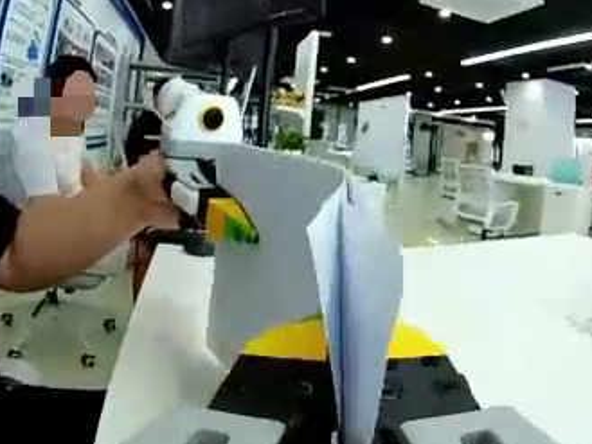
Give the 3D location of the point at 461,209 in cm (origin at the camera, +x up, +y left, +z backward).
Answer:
(8.3, -160.9, -347.0)

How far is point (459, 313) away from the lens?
1.662 ft

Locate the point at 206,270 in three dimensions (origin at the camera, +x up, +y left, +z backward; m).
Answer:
(-0.085, 0.151, -0.625)

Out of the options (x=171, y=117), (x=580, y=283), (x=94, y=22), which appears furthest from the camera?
(x=94, y=22)

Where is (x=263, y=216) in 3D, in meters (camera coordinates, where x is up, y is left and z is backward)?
(0.003, 0.022, -0.255)

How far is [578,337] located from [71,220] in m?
0.64

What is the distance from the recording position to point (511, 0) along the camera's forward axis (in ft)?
8.54

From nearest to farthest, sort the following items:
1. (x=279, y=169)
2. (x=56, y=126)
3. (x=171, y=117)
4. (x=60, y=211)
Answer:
(x=279, y=169) < (x=171, y=117) < (x=60, y=211) < (x=56, y=126)

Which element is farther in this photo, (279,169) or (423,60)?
(423,60)

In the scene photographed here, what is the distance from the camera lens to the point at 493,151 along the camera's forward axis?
4918 mm

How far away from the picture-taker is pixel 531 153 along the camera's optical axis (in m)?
4.80

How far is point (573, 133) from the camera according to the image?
4757mm

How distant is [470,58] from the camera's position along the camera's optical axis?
4.45 m

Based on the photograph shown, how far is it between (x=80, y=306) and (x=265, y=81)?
1536mm

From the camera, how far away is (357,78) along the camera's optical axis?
4907 millimetres

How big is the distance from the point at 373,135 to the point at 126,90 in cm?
365.7

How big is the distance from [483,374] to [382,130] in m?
2.67

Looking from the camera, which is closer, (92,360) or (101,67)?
(92,360)

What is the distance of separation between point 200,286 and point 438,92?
5118 mm

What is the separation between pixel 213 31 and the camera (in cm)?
101.2

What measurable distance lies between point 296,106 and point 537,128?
3.81m

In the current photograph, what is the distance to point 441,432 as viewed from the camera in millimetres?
59

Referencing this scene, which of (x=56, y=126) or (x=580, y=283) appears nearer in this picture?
(x=580, y=283)
